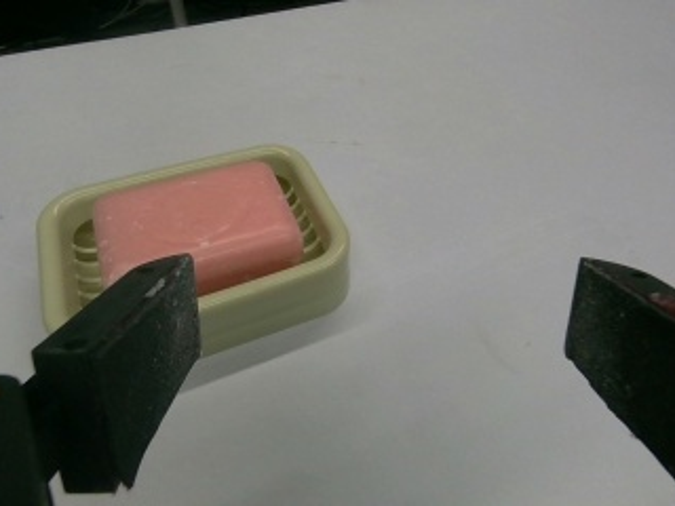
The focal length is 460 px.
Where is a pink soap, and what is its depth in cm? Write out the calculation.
Position in the image: (214, 216)
Opposite edges: (99, 257), (290, 212)
Span in the image = sqrt((290 - 99)**2 + (257 - 212)**2) = 196 px
True span ~ 7.4 cm
Distance from the camera = focal length * true span / span in the image = 460 * 7.4 / 196 = 17.4 cm
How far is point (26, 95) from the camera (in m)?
0.295
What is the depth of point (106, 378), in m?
0.063
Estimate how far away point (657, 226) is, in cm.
25.7
